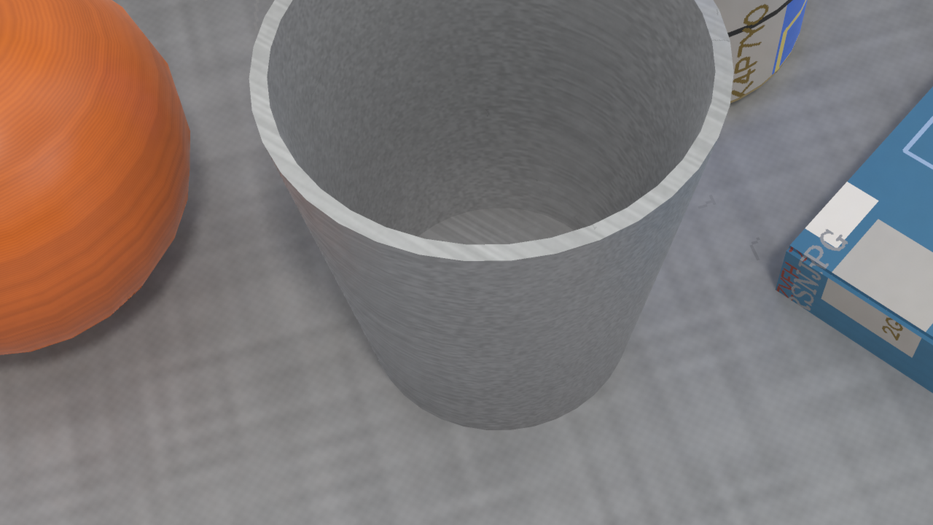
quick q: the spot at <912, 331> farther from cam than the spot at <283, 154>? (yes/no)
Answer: Yes
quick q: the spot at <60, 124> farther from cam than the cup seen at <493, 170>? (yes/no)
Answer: No
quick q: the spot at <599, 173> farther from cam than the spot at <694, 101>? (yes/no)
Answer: Yes
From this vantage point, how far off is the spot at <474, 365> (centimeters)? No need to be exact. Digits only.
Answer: 25
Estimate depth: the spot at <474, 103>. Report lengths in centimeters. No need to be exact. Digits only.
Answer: 28
